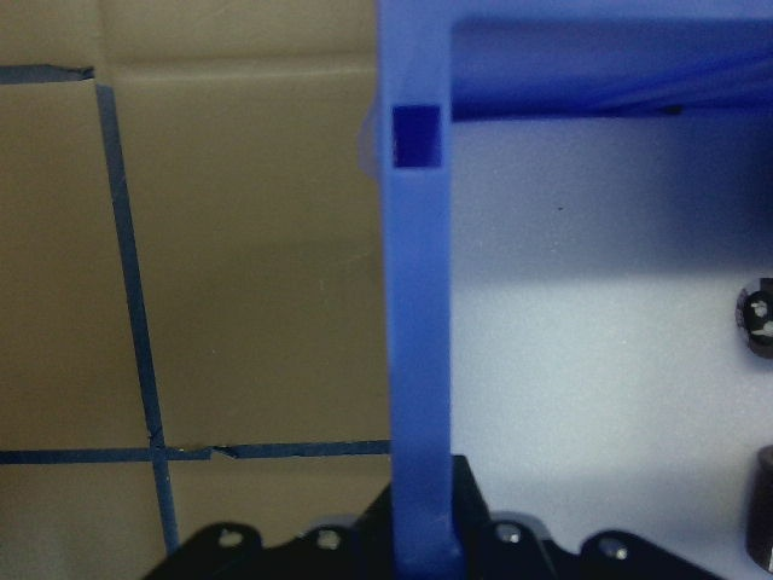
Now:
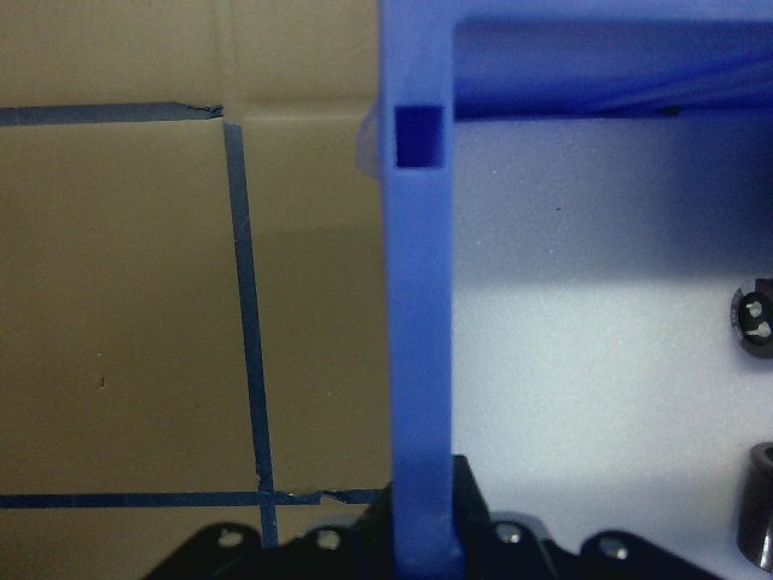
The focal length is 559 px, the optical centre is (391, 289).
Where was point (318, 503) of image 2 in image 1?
[208, 458]
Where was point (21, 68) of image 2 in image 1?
out of view
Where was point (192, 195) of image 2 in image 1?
[68, 156]
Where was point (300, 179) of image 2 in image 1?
[171, 139]
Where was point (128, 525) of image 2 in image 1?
[27, 481]
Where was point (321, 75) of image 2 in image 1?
[187, 36]
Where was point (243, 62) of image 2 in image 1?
[110, 23]
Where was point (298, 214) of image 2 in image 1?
[172, 174]
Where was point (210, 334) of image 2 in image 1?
[92, 293]
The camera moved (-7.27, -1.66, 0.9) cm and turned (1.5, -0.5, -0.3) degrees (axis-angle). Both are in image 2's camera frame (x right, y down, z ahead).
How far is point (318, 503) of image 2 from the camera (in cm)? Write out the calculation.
Same point in image 1: (208, 458)
Lens distortion: small
With the camera's turn undone = (208, 458) rotated by (-1.5, 0.5, 0.3) degrees = (211, 473)
Disparity in x = 211 − 318 = -107 px
Pixels from centre = 211 − 391 = -180 px
Depth = (focal length × move right − pixels from centre × move ahead) ÷ disparity = (559 × (-7.27) − (-180) × 0.9) ÷ (-107) = (-4063.93 − (-162)) ÷ (-107) = -3901.93 ÷ (-107) = 36.5 cm
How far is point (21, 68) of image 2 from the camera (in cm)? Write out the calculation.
Same point in image 1: out of view, so can't triangulate
Depth ≈ 31.8 cm
